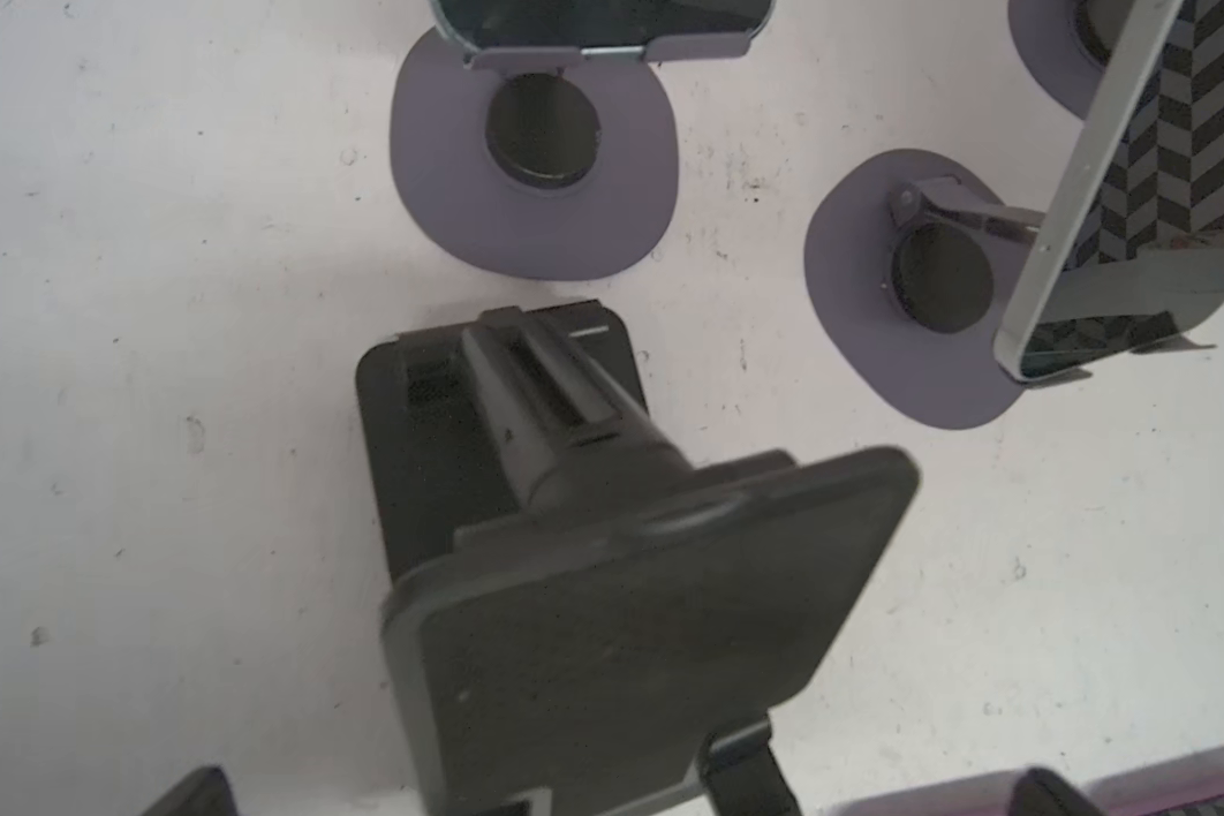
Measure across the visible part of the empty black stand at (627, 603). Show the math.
Physical span: about 6.9 cm
Opposite edges: (384, 661), (890, 542)
Span in the image = sqrt((890 - 384)^2 + (661 - 542)^2) = 520 px
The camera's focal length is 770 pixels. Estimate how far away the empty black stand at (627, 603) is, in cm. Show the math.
Depth = focal length * physical span / span in the image = 770 * 6.9 / 520 = 10.2 cm
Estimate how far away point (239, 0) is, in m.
0.219
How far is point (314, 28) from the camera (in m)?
0.223
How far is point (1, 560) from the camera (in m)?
0.167
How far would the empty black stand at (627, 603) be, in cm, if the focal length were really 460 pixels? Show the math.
Depth = focal length * physical span / span in the image = 460 * 6.9 / 520 = 6.1 cm
